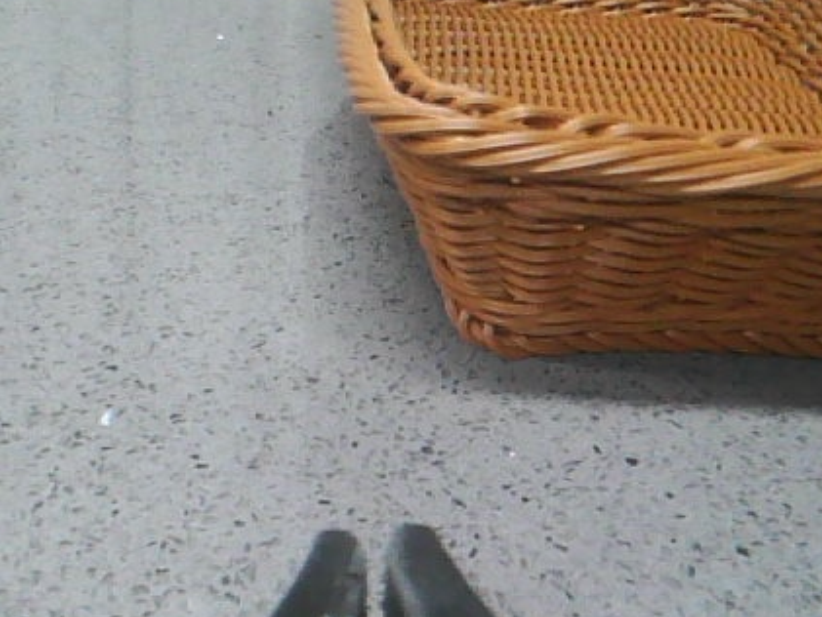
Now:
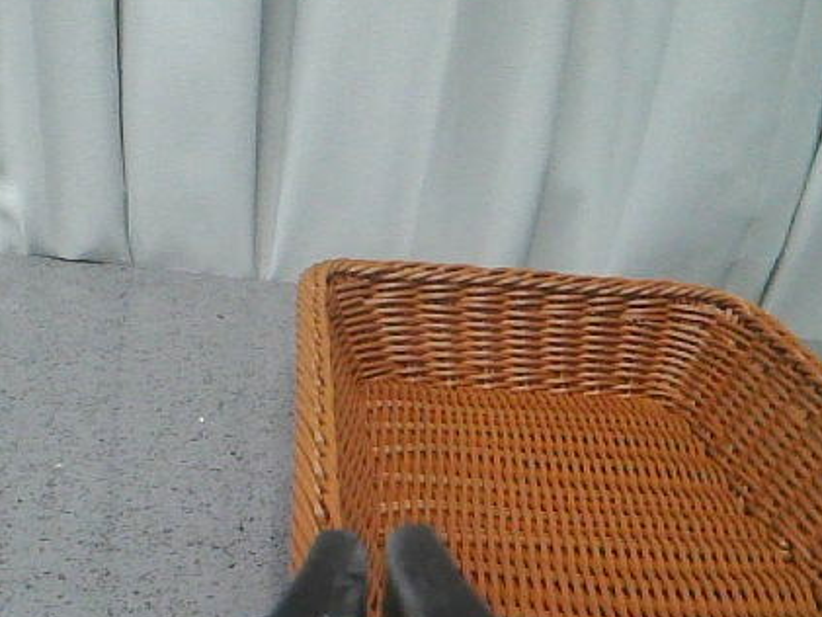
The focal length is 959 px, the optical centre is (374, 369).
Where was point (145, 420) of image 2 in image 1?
[161, 36]
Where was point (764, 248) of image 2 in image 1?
out of view
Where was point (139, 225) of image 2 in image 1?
out of view
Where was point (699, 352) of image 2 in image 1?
out of view
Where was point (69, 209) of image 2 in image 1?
out of view
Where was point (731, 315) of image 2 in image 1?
out of view
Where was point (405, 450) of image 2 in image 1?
[446, 52]
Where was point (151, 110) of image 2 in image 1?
out of view
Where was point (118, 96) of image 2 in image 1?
out of view
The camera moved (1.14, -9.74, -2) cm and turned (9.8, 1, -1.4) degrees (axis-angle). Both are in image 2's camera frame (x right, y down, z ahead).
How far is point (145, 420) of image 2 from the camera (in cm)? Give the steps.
Same point in image 1: (161, 36)
Lens distortion: small
Without the rotation = (161, 36) rotated by (-9.8, -1, 1.4) degrees = (159, 205)
Parallax in y = 205 − 420 = -215 px
Pixels from centre = 205 − 369 = -164 px
Depth = (focal length × move down − pixels from centre × move ahead) ÷ parallax = (959 × (-9.74) − (-164) × (-2)) ÷ (-215) = (-9340.66 − 328) ÷ (-215) = -9668.66 ÷ (-215) = 45.0 cm
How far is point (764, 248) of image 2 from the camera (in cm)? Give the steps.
Same point in image 1: out of view, so can't triangulate
Depth by eye ≈ 62.9 cm
